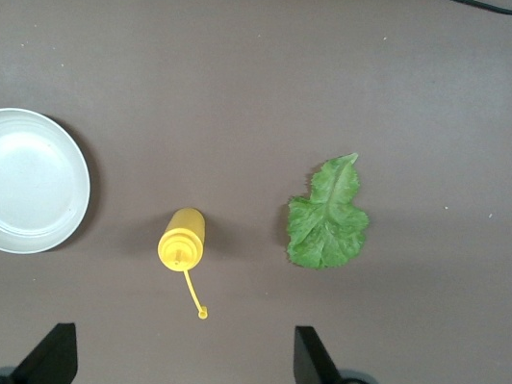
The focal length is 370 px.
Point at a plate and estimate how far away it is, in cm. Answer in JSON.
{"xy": [16, 182], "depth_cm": 52.3}
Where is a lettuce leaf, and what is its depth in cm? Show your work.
Location: (327, 226)
Opposite edges: (317, 172), (333, 266)
Span in the image = sqrt((333 - 317)^2 + (266 - 172)^2) = 95 px
Real span: about 13.8 cm
Distance = focal length * real span / span in the image = 370 * 13.8 / 95 = 53.7 cm
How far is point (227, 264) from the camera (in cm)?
54.3
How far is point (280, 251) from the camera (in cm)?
53.9
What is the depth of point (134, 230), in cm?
53.6
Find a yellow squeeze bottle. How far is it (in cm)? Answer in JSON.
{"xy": [182, 243], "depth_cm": 38.3}
